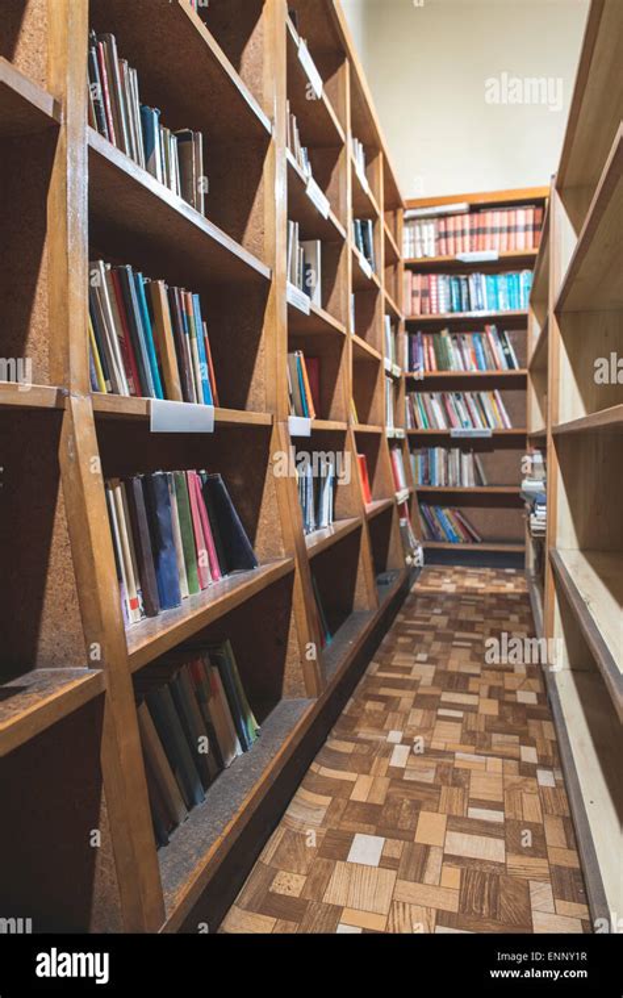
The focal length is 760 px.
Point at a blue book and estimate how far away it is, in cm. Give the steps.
Location: (162, 539)
Opposite edges: (155, 472), (171, 609)
Span in pixels = sqrt((171 - 155)^2 + (609 - 472)^2) = 138 px
Actual span: about 23.8 cm
Distance = focal length * actual span / span in pixels = 760 * 23.8 / 138 = 131.1 cm
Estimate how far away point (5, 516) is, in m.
1.015
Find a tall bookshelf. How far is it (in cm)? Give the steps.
Location: (511, 387)
Opposite edges: (477, 195), (483, 563)
Span in pixels = sqrt((483 - 477)^2 + (563 - 195)^2) = 368 px
Actual span: about 196.0 cm
Distance = focal length * actual span / span in pixels = 760 * 196.0 / 368 = 404.8 cm
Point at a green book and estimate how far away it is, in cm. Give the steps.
Location: (187, 531)
Opposite edges: (179, 471), (193, 593)
Span in pixels = sqrt((193 - 179)^2 + (593 - 471)^2) = 123 px
Actual span: about 23.1 cm
Distance = focal length * actual span / span in pixels = 760 * 23.1 / 123 = 142.7 cm
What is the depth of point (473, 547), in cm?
389.9
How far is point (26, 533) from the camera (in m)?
1.009
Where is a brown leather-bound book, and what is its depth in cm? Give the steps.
Location: (142, 546)
Opposite edges: (133, 477), (153, 616)
Span in pixels = sqrt((153 - 133)^2 + (616 - 477)^2) = 140 px
Actual span: about 23.2 cm
Distance = focal length * actual span / span in pixels = 760 * 23.2 / 140 = 125.9 cm
